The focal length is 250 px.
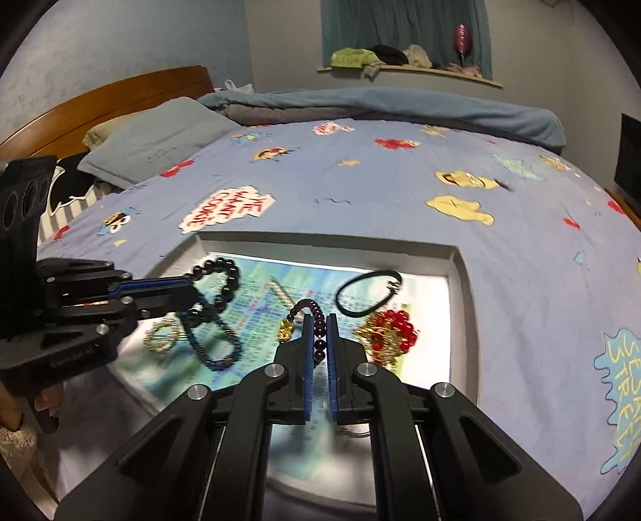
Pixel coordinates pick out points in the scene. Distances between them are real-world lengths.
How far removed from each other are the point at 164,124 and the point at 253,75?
64.30 inches

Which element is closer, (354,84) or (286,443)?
(286,443)

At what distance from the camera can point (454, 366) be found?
132 millimetres

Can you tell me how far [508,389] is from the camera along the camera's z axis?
4.41 inches

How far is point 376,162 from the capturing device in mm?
473

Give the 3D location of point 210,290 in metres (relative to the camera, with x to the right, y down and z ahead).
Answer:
(-0.110, 0.029, 0.239)

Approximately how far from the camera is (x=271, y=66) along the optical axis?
1.759 metres

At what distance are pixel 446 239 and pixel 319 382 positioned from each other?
204 millimetres

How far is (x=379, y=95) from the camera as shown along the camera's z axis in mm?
852

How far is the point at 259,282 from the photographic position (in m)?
0.238

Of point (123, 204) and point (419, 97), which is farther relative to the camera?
point (419, 97)

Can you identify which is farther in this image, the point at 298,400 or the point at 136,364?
the point at 136,364

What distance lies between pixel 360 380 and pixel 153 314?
0.387 feet

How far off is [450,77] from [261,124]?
1651mm

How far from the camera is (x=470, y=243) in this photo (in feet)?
0.776

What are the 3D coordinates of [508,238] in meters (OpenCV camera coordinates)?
(0.233, -0.030, 0.233)

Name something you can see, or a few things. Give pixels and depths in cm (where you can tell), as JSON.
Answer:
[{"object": "gold charm", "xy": [286, 330], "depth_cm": 17.6}, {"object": "black hair tie", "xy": [369, 293]}, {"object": "tray", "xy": [461, 273], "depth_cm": 16.4}, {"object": "pillow", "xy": [160, 136], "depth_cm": 73.0}]

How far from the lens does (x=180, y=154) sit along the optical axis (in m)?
0.717
